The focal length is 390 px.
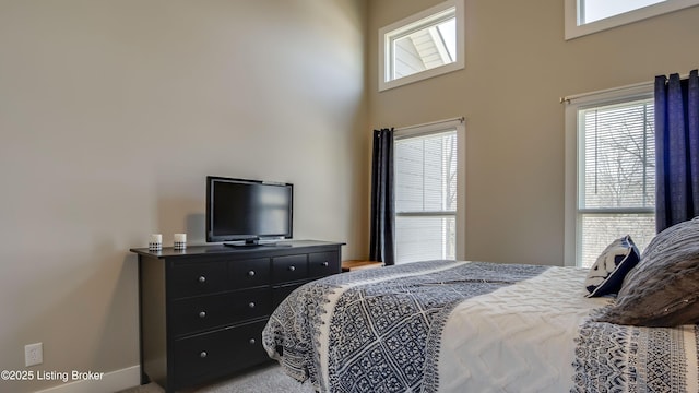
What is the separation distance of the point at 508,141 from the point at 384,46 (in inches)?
73.5

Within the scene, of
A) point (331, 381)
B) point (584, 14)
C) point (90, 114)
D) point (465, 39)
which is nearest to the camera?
point (331, 381)

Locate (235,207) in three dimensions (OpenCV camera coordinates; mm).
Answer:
(-871, 87, 2992)

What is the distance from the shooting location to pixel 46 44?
2.39 meters

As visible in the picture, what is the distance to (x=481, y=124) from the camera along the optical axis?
11.9 ft

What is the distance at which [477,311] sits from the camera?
133cm

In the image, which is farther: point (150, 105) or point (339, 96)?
point (339, 96)

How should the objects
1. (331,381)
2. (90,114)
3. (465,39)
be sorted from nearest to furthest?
(331,381), (90,114), (465,39)

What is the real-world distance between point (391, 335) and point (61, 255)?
7.12ft

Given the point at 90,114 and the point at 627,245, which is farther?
the point at 90,114

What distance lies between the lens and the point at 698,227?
1369mm

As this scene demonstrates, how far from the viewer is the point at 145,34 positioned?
2.81m

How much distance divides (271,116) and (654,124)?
2.96 meters

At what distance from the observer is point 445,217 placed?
13.1 ft

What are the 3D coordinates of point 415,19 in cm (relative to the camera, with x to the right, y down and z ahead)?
(70, -188, 416)

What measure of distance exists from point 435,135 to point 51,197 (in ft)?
10.6

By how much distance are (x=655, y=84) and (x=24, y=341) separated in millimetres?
4311

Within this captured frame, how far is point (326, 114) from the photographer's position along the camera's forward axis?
4.10 meters

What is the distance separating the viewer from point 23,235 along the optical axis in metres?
2.29

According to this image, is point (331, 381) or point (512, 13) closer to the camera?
point (331, 381)

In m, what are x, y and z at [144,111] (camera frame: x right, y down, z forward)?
(-1.46, -0.60, 2.79)

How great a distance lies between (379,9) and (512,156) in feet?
7.84

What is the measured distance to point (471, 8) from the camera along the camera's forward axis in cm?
374
